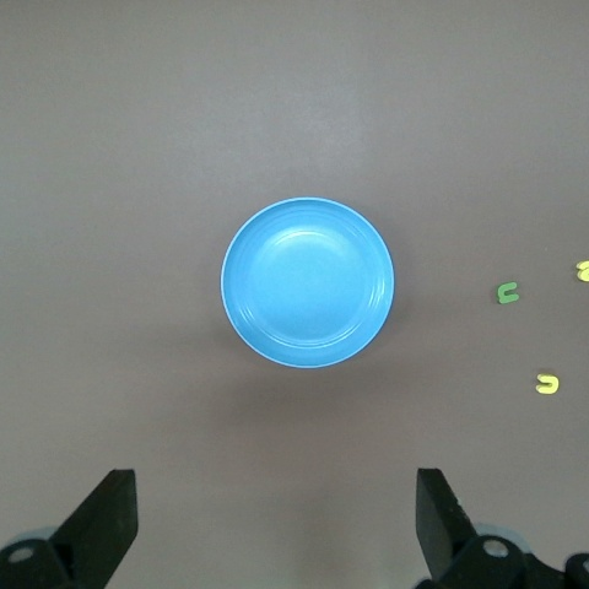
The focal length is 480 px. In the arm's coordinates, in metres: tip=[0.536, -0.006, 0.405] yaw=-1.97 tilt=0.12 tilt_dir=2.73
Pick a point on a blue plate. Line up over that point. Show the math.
Blue plate: pixel (308, 275)
Where the gripper would land: (299, 281)
Error right in the picture ≈ 0.011 m
Error up in the picture ≈ 0.007 m
Picture right, in the arm's axes = (cos(yaw), sin(yaw)) = (cos(-1.97), sin(-1.97)) = (-0.389, -0.921)
Picture up, in the arm's axes = (-sin(yaw), cos(yaw)) = (0.921, -0.389)
Move = error right × picture right + error up × picture up = 0.011 × (-0.389, -0.921) + 0.007 × (0.921, -0.389) = (0.002, -0.013) m
New position = tip + move = (0.536, -0.006) + (0.002, -0.013) = (0.538, -0.019) m
Length of the move = √(0.002² + (-0.013)²) = 0.013 m
Lined up before the move (within 0.02 m)? 0.013 < 0.02, so yes
